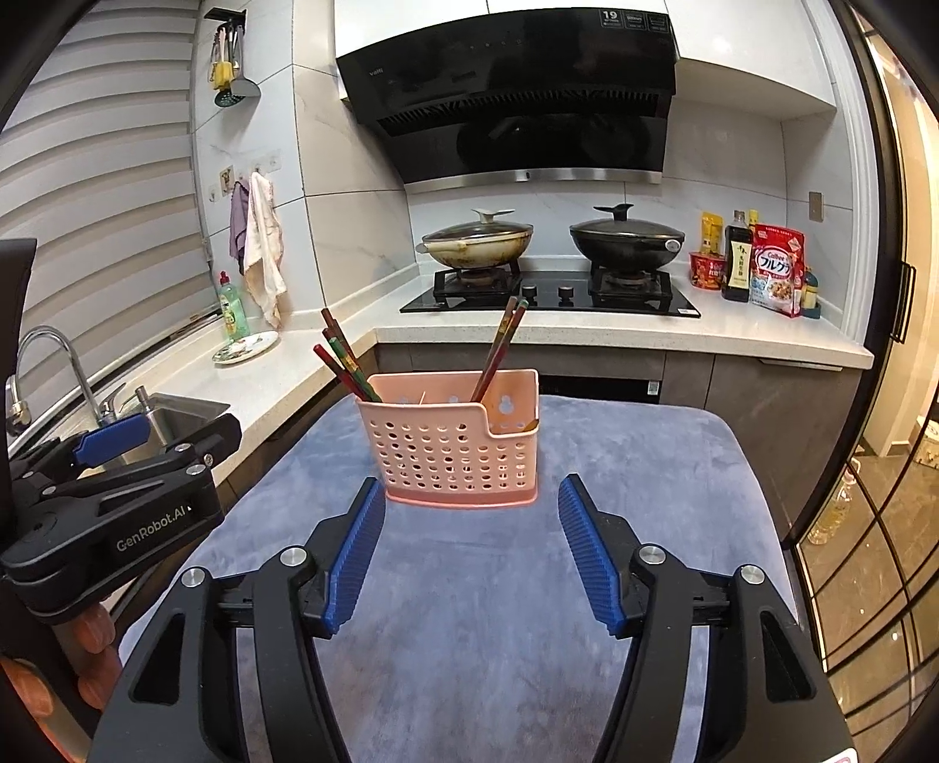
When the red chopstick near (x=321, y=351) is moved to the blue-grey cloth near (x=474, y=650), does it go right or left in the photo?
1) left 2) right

2

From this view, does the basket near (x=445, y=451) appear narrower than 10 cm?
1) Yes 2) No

2

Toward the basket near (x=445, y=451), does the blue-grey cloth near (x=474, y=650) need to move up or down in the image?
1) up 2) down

1

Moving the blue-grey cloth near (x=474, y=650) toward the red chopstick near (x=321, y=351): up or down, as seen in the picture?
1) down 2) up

2

